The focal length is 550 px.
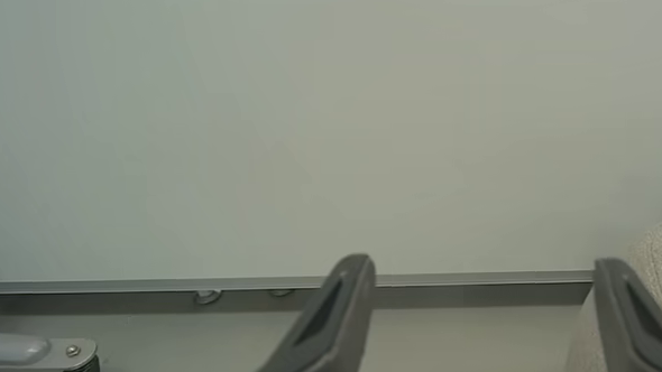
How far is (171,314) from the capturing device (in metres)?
0.847

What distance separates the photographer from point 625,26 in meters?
0.501

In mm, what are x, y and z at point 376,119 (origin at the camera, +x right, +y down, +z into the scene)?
(51, -72, 609)

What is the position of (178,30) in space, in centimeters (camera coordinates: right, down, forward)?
(-14.6, -15.3, 60.4)

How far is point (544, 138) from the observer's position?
0.576m

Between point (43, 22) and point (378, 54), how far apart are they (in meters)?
0.335

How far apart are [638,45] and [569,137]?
11.7 cm

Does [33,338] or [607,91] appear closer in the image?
[607,91]

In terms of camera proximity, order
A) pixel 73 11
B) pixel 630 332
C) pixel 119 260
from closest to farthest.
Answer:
pixel 630 332 < pixel 73 11 < pixel 119 260

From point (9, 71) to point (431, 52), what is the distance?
0.444 meters

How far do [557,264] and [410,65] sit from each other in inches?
12.40

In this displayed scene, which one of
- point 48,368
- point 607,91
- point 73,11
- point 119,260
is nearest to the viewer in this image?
point 607,91

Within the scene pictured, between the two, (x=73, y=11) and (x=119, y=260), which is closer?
(x=73, y=11)

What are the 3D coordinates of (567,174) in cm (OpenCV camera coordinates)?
(26.7, -1.5, 59.1)

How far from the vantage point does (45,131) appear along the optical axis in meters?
0.698

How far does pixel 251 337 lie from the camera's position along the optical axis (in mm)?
773

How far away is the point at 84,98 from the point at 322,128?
25.5 cm

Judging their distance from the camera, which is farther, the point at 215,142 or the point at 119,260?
the point at 119,260

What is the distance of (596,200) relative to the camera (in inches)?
23.57

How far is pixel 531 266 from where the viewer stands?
2.184ft

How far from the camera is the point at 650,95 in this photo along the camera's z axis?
527mm

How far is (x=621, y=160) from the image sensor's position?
1.864ft

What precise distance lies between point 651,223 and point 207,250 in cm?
55.9
